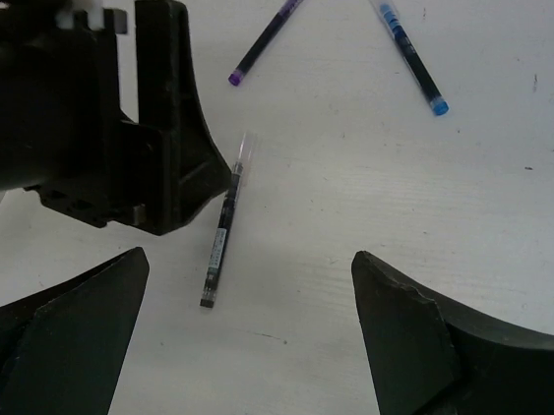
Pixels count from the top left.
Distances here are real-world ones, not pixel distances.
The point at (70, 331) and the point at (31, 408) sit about 2 cm from each other.
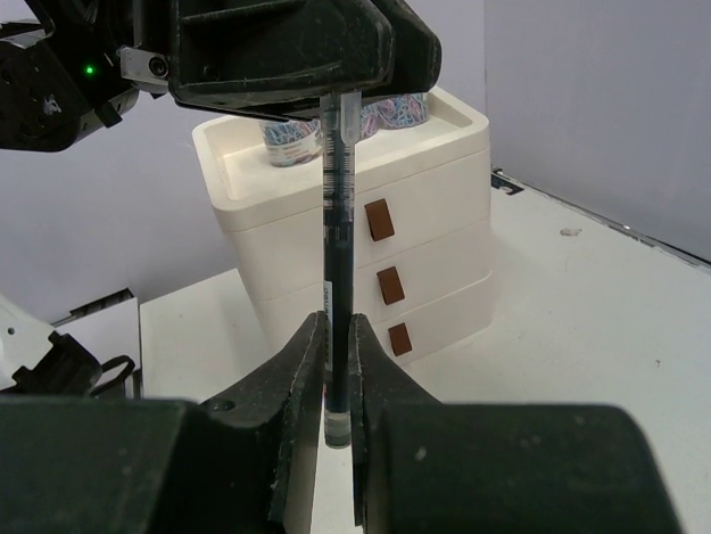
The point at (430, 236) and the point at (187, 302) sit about 45 cm from each other.
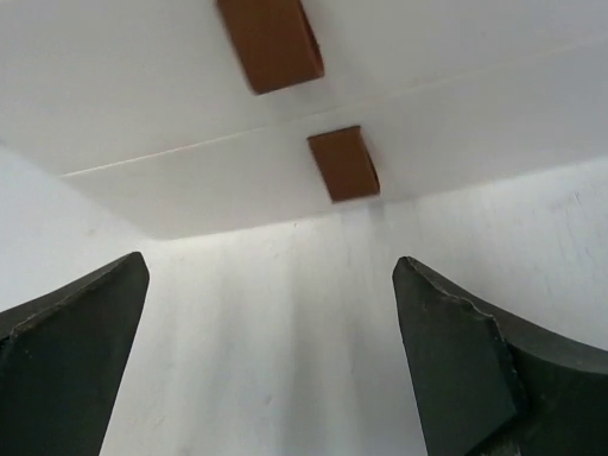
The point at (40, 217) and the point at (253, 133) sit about 21 cm from each other.
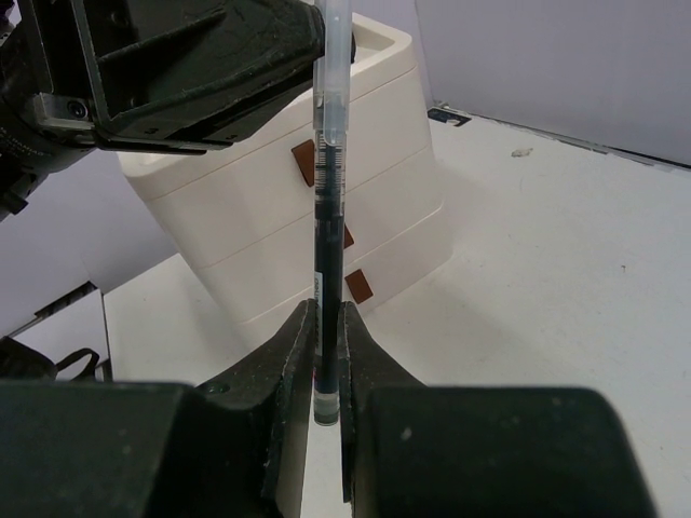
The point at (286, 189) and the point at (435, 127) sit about 50 cm from each other.
